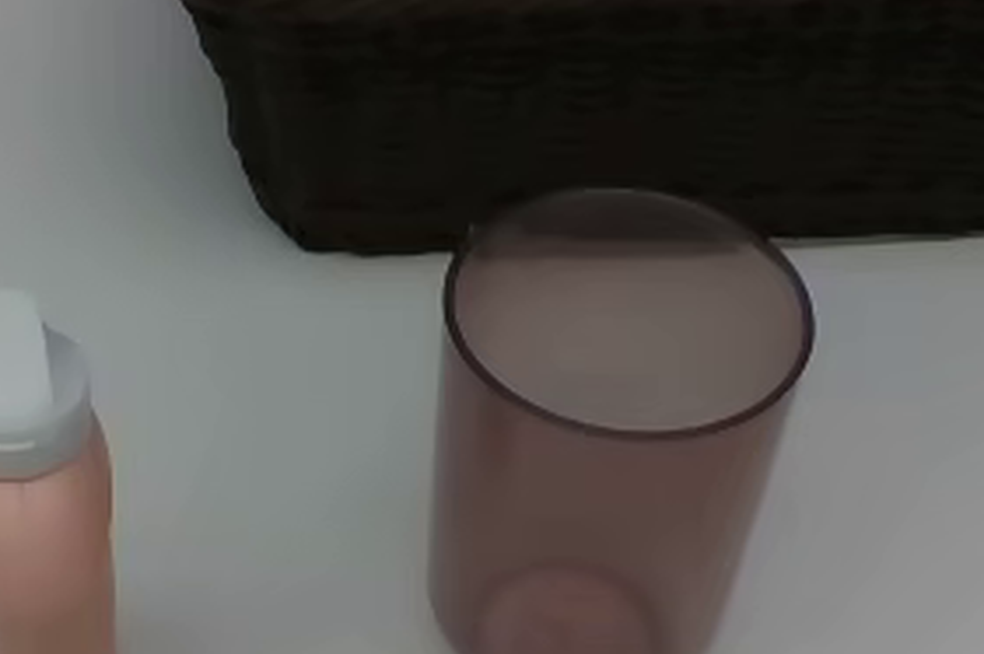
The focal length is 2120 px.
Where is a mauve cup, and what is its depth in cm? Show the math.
Position in the image: (625, 333)
Edge pixels: (440, 440), (769, 459)
Apparent size = √((769 − 440)² + (459 − 440)²) = 330 px
Actual size ≈ 6.2 cm
Depth = focal length × actual size / apparent size = 2120 × 6.2 / 330 = 39.8 cm
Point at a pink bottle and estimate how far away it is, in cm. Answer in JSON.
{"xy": [19, 456], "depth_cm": 37.1}
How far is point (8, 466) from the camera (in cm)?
37.3
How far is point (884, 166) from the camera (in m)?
0.53
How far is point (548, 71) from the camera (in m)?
0.49
